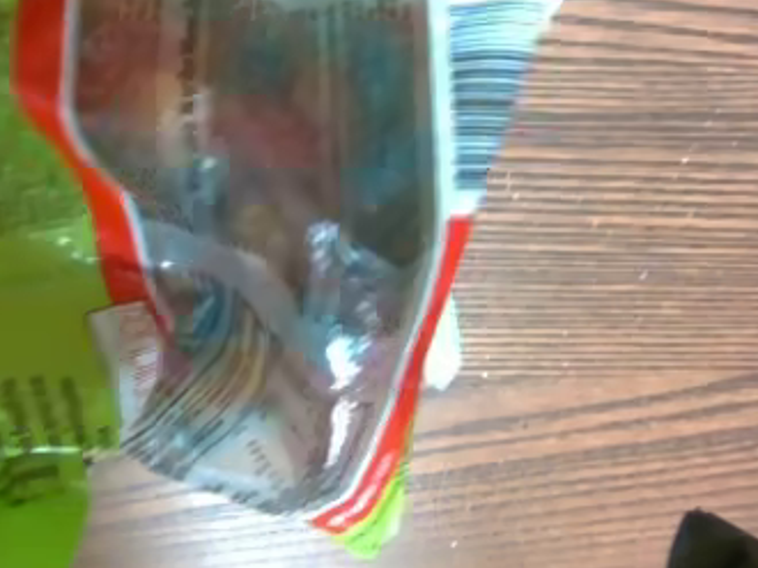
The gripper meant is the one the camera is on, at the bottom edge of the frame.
[INFO] sideways move to the white barcode at pixel (492, 24): 4.0 cm right
[INFO] forward reach from the jaw tips to the white barcode at pixel (492, 24): 6.7 cm
